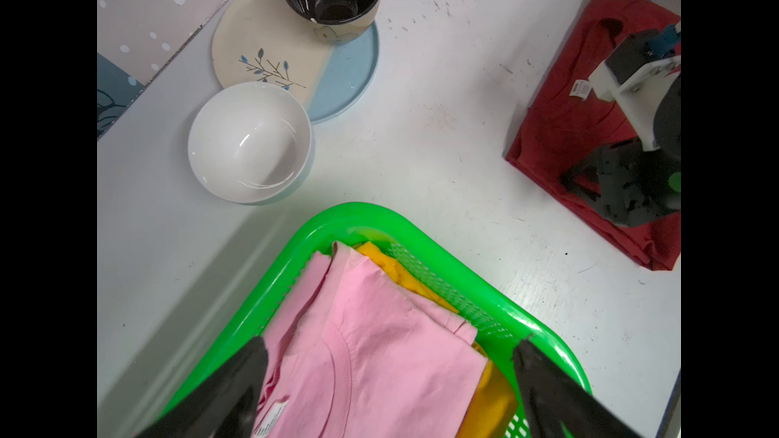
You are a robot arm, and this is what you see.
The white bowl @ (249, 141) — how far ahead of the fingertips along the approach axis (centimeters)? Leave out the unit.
22.2
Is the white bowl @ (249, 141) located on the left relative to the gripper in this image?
yes
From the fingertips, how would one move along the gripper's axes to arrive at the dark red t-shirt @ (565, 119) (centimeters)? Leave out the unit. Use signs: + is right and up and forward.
21.9, 3.2, 27.4
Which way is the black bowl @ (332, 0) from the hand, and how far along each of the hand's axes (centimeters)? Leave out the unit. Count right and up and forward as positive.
-7.2, 15.5, 31.5
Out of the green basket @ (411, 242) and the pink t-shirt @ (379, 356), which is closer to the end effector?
green basket
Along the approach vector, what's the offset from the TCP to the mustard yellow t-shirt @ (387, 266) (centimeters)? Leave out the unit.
13.8
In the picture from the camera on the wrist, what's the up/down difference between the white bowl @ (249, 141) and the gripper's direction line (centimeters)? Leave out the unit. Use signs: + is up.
1.8
